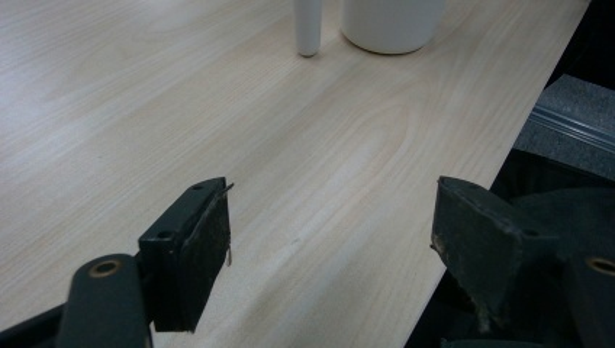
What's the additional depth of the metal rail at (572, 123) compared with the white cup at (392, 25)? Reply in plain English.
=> About 0.813 meters.
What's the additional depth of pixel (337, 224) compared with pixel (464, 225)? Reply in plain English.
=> About 0.066 meters.
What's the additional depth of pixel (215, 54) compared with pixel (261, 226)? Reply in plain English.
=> About 0.080 meters.
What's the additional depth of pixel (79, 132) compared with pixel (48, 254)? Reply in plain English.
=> About 0.044 meters.
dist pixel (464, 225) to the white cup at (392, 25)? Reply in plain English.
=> Close to 0.168 meters.
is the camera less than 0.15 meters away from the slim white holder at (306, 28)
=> no
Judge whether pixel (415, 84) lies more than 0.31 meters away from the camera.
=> no
